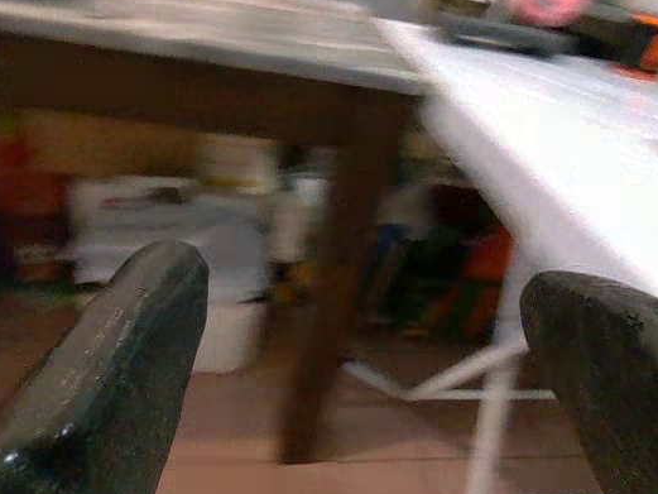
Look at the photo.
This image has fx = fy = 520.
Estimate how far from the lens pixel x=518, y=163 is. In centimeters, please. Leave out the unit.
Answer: 39.8
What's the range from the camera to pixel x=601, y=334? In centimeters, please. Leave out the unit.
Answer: 7.8
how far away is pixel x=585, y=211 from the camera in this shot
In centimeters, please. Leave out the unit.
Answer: 34.4
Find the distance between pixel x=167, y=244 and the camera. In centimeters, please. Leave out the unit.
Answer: 9.5
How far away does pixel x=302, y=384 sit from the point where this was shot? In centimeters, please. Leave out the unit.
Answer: 80.2
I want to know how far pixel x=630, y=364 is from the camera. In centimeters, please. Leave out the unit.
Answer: 7.1
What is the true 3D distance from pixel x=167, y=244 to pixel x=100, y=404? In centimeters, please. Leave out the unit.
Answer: 4.1
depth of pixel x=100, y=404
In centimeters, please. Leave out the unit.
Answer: 5.9
